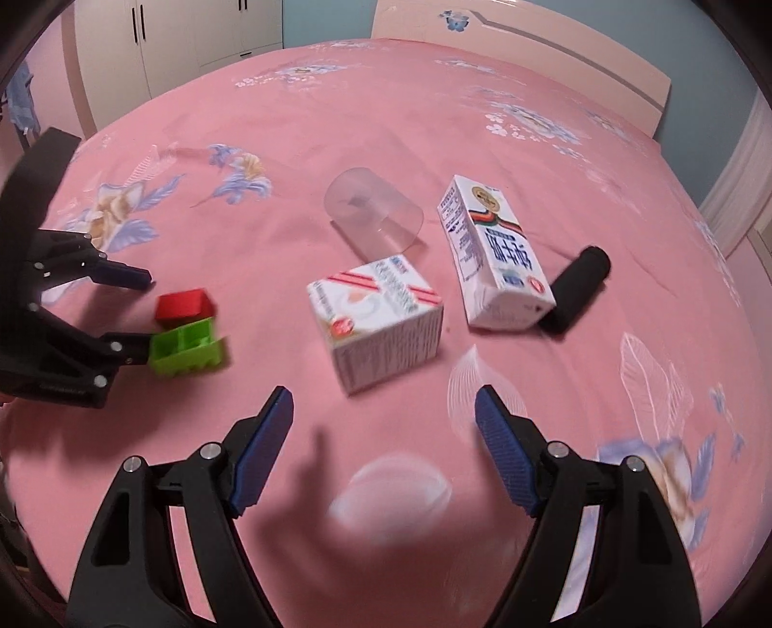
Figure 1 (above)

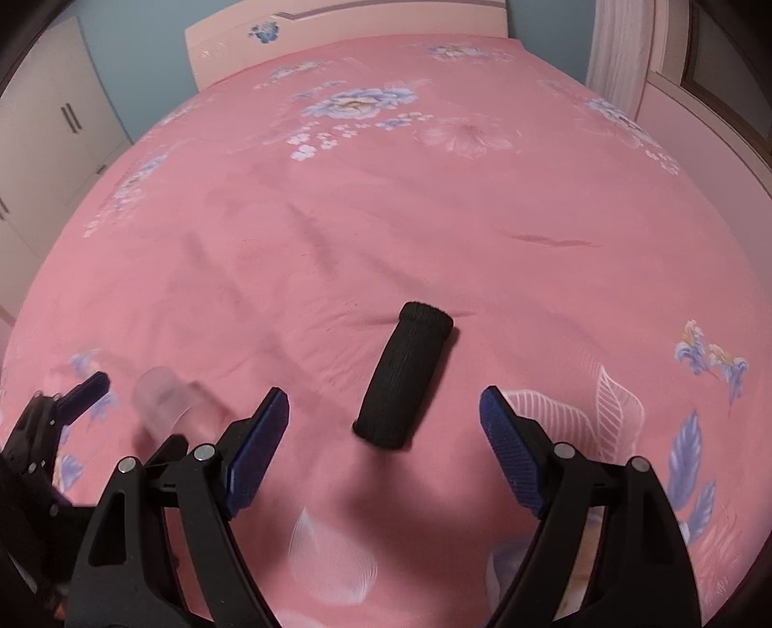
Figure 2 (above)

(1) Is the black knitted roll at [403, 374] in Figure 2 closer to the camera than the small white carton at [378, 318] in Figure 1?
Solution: no
